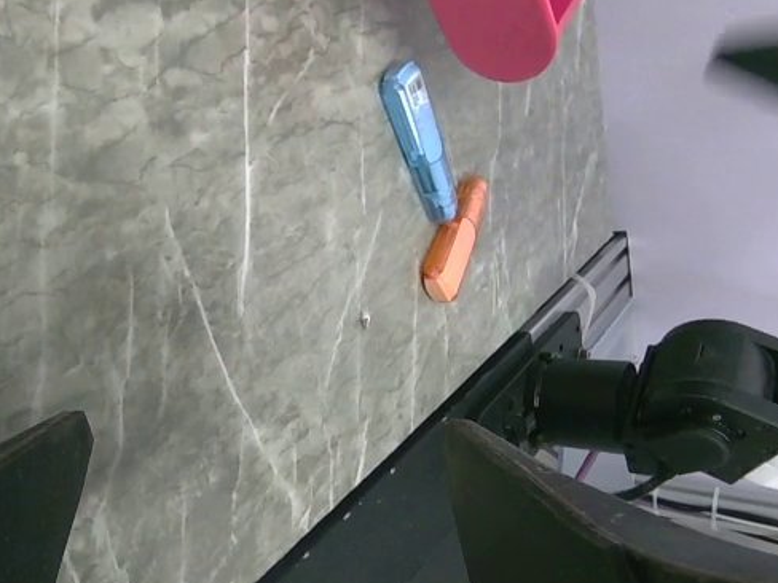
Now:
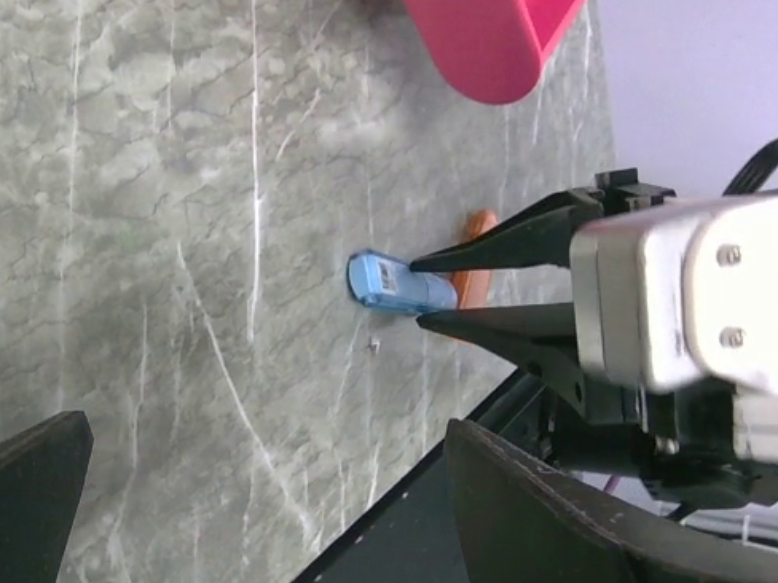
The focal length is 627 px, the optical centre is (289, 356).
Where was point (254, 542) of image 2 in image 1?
[242, 520]
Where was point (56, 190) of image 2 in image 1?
[36, 150]
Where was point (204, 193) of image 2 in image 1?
[194, 157]
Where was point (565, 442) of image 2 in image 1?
[548, 417]
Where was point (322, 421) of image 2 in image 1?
[312, 396]
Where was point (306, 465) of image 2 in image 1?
[296, 442]
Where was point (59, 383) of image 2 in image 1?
[41, 357]
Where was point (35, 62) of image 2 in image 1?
[12, 9]
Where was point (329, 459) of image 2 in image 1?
[318, 435]
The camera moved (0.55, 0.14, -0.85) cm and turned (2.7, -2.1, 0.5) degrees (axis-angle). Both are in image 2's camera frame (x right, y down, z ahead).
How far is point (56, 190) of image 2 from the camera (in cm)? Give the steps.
In image 1: (36, 150)
Lens distortion: small
With the camera's turn undone = (36, 150) rotated by (-2.7, 2.1, -0.5) degrees = (64, 187)
Shift in x = 64 - 56 = 8 px, too small to triangulate
Depth ≈ 19.1 cm
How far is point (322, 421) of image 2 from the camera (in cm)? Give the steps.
In image 1: (312, 396)
Lens distortion: small
With the camera's turn undone = (312, 396) rotated by (-2.7, 2.1, -0.5) degrees = (336, 426)
Shift in x = 336 - 322 = 14 px
Pixels from centre = 336 - 289 = 47 px
Depth = (focal length × move right - pixels from centre × move ahead) / shift = (627 × 0.55 - 47 × (-0.85)) / 14 = (344.85 - (-39.95)) / 14 = 384.8 / 14 = 27.5 cm
